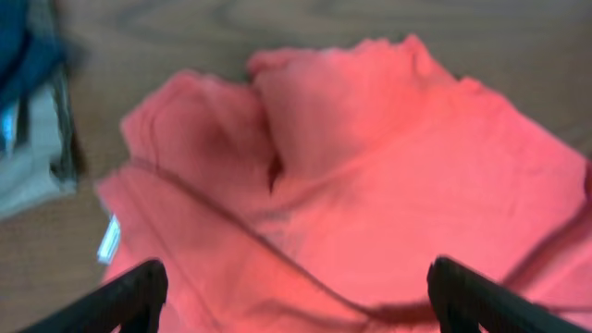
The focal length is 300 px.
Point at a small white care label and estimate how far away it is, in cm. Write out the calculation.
Position in the image: (109, 243)
Edge pixels: (102, 263), (118, 222)
Apparent size = √((118 − 102)² + (263 − 222)²) = 44 px
Actual size ≈ 3.1 cm
Distance = focal length × actual size / apparent size = 300 × 3.1 / 44 = 21.1 cm
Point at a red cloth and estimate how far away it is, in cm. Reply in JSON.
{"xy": [422, 175], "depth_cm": 28.5}
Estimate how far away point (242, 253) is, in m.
0.23
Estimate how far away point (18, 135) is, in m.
0.21
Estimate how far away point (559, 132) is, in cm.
33.2
